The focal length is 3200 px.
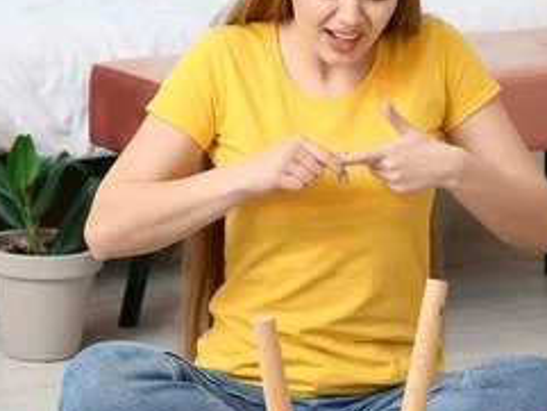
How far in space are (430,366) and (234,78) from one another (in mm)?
428

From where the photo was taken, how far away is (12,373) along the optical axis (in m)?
4.48

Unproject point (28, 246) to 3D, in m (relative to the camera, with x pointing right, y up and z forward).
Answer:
(-0.36, -0.06, 4.68)

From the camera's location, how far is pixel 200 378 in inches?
132

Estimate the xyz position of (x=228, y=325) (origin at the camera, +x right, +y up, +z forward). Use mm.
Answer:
(-48, -128, 3399)

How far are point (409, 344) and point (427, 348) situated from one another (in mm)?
359

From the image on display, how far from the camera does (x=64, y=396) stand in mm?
3334

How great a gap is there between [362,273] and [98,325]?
162 centimetres

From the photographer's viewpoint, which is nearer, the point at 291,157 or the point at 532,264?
the point at 291,157

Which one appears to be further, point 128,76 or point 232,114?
point 128,76

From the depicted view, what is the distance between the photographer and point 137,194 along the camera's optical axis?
10.5ft

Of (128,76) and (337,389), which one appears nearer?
(337,389)

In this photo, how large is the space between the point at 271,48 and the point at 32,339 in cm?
131

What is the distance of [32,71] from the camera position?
4909 mm

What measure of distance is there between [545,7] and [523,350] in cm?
101

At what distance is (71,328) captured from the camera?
457 cm

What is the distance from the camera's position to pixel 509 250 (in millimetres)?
5576

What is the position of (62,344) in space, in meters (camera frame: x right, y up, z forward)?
(-0.30, -0.20, 4.57)

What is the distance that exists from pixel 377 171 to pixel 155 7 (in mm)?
2221

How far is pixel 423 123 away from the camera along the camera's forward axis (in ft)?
10.9

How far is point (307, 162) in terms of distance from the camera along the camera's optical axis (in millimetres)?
3005
